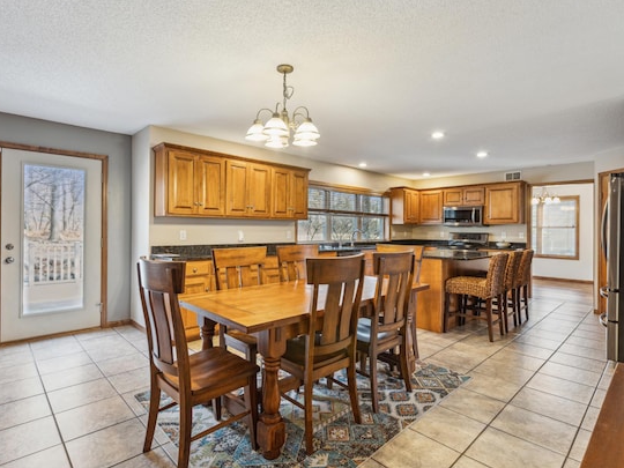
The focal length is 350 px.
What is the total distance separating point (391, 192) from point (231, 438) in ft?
20.2

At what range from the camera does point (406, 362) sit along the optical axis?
2.68 m

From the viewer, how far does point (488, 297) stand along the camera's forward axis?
12.8 ft

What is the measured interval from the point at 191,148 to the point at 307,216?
2080 millimetres

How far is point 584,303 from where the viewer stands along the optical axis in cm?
595

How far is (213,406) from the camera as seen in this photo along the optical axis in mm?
2348

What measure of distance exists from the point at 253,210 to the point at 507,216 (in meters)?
4.72

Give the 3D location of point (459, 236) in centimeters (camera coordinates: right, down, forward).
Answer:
(309, 5, 748)

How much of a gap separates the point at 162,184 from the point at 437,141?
11.4ft

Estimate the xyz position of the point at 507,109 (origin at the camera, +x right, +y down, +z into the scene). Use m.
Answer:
(1.90, -1.21, 3.47)

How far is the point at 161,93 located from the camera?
303 centimetres

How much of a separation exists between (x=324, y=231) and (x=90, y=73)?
166 inches

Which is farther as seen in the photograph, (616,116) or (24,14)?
(616,116)

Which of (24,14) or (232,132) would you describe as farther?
(232,132)

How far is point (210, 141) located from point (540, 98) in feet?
11.8

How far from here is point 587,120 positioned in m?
3.81

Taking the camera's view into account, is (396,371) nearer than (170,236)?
Yes

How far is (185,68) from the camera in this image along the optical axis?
2.57m

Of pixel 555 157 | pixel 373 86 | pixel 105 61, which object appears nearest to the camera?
pixel 105 61

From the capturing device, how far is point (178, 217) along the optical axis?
418 cm

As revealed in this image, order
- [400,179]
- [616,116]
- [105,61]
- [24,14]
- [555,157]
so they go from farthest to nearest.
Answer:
[400,179]
[555,157]
[616,116]
[105,61]
[24,14]

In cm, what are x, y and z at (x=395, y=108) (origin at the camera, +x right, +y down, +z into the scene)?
(80, -122, 341)

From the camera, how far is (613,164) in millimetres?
5076
